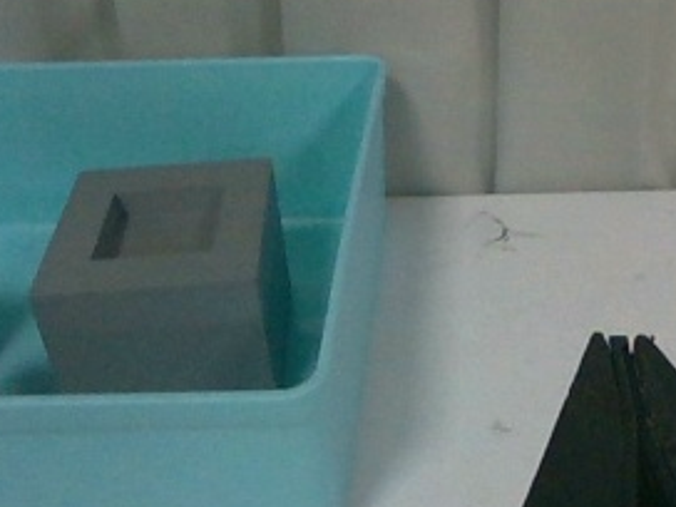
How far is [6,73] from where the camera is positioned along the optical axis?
538 mm

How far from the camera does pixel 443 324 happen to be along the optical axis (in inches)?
19.50

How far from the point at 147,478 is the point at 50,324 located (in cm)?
8.9

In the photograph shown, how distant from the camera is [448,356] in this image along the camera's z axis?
18.83 inches

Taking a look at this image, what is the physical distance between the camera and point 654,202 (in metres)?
0.55

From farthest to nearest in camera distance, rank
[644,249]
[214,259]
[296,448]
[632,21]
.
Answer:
[644,249] → [632,21] → [214,259] → [296,448]

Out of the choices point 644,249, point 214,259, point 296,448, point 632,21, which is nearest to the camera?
point 296,448

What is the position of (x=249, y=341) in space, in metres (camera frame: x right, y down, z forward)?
(-0.035, 0.035, 0.427)

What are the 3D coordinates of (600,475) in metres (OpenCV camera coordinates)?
(0.021, 0.017, 0.078)

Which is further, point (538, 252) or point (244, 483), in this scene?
point (538, 252)

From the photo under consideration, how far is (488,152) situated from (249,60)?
0.14 metres

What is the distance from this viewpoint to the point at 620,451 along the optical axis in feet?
0.26

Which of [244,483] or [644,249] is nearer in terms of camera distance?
[244,483]

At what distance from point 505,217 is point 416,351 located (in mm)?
113

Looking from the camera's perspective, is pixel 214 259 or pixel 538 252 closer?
pixel 214 259

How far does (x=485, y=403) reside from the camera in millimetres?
452

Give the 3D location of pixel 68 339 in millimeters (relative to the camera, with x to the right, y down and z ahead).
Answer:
(-106, 33, 427)

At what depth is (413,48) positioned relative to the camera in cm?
51.5

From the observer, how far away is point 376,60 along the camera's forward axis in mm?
505

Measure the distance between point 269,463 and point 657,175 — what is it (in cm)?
31.1

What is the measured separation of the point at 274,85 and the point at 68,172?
13.0 centimetres

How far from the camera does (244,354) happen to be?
1.415 feet

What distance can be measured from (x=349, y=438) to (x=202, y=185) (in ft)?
0.44
